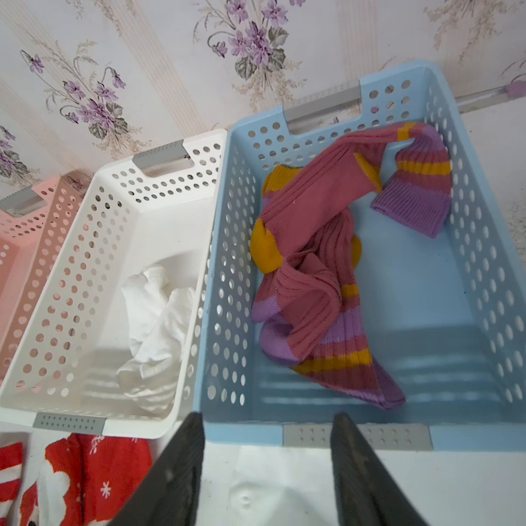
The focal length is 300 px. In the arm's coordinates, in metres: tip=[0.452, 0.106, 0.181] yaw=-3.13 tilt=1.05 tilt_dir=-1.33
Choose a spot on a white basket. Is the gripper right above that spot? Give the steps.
White basket: at (143, 222)
Spot straight below the gripper: (321, 440)
Error right in the picture ≈ -0.266 m
Error up in the picture ≈ 0.277 m
Picture right, in the arm's axes = (cos(yaw), sin(yaw)) = (cos(-3.13), sin(-3.13)) = (-1.000, -0.012)
Picture up, in the arm's axes = (-sin(yaw), cos(yaw)) = (0.012, -1.000)
Move = error right × picture right + error up × picture up = -0.266 × (-1.000, -0.012) + 0.277 × (0.012, -1.000) = (0.269, -0.274) m
Target = tip + move = (0.452, 0.106) + (0.269, -0.274) = (0.721, -0.168) m
Length of the move = √(0.269² + (-0.274)²) = 0.384 m
Lined up (within 0.02 m)? 0.384 ≥ 0.02, so no
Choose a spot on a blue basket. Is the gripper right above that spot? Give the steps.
Blue basket: at (459, 336)
Spot straight below the gripper: (321, 440)
Error right in the picture ≈ 0.101 m
Error up in the picture ≈ 0.070 m
Picture right, in the arm's axes = (cos(yaw), sin(yaw)) = (cos(-3.13), sin(-3.13)) = (-1.000, -0.012)
Picture up, in the arm's axes = (-sin(yaw), cos(yaw)) = (0.012, -1.000)
Move = error right × picture right + error up × picture up = 0.101 × (-1.000, -0.012) + 0.070 × (0.012, -1.000) = (-0.100, -0.071) m
Target = tip + move = (0.452, 0.106) + (-0.100, -0.071) = (0.352, 0.035) m
Length of the move = √((-0.100)² + (-0.071)²) = 0.123 m
Lined up (within 0.02 m)? 0.123 ≥ 0.02, so no
